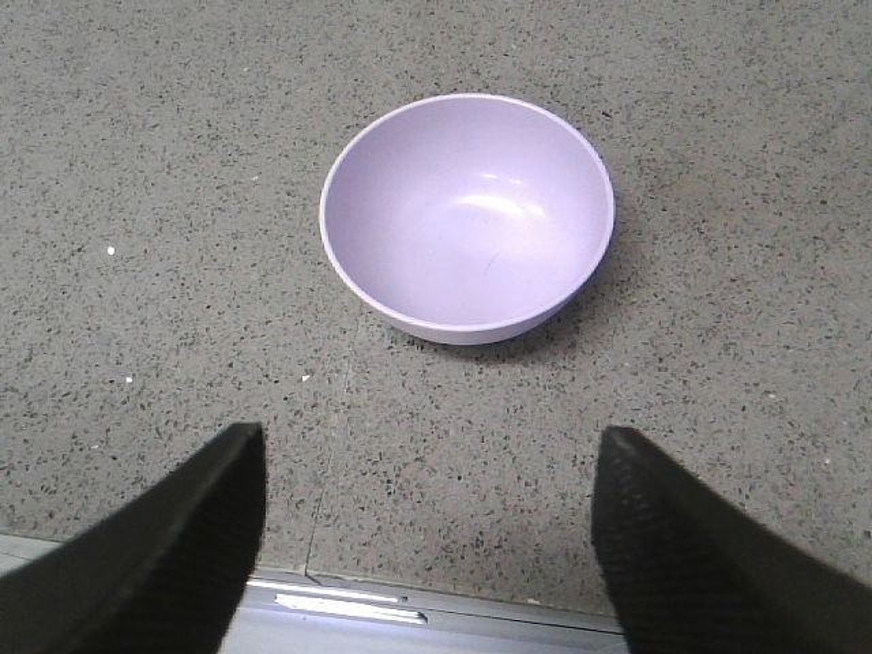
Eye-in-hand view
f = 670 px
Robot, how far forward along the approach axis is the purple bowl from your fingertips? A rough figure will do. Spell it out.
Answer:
two hundred fifty-three millimetres
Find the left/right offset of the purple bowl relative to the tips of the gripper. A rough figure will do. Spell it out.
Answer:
twenty-two millimetres right
